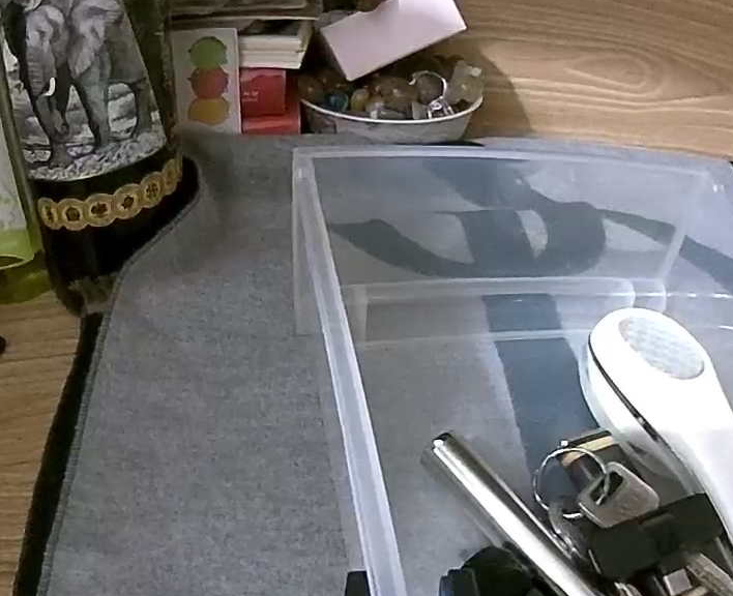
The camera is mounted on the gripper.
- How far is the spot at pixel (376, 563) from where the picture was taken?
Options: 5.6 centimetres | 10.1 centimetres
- 10.1 centimetres
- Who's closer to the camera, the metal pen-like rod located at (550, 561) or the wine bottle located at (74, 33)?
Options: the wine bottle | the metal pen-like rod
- the metal pen-like rod
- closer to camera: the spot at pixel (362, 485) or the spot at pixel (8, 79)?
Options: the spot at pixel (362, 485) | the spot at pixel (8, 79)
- the spot at pixel (362, 485)
